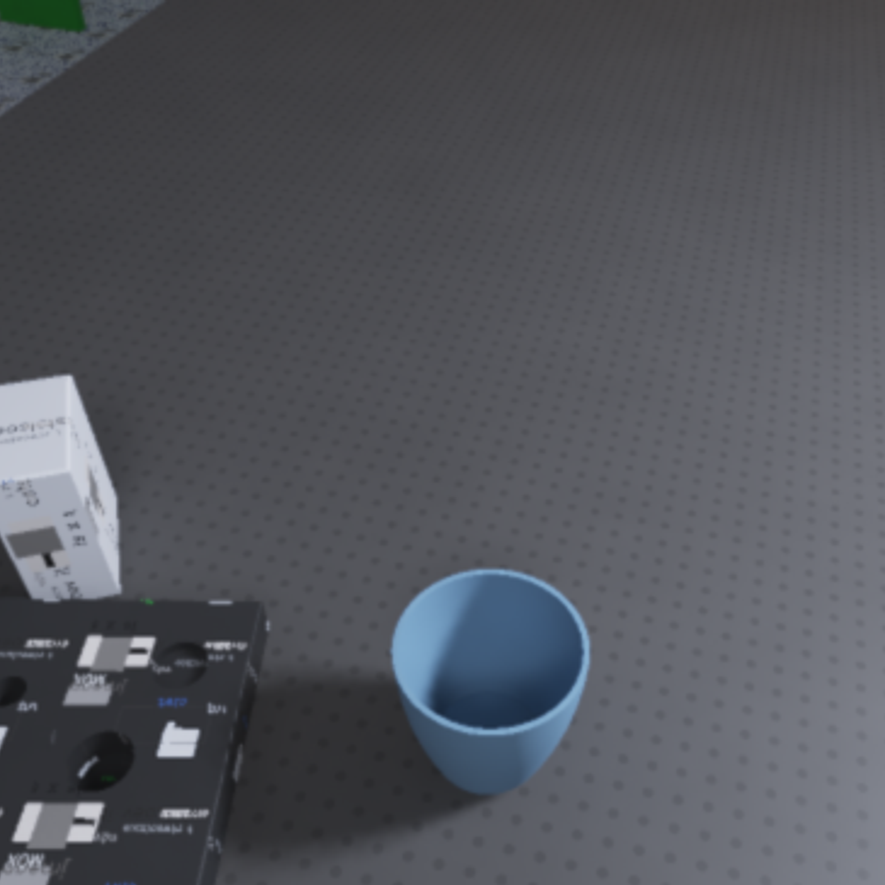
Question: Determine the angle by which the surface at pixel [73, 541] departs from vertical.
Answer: approx. 0°

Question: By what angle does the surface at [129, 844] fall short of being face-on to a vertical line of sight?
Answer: approx. 0°

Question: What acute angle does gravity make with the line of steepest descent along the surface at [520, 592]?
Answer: approx. 4°

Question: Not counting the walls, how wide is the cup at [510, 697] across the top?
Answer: approx. 2 inches

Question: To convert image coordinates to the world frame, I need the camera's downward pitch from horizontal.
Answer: approx. 43°

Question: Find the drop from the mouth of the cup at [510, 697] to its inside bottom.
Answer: approx. 2 inches

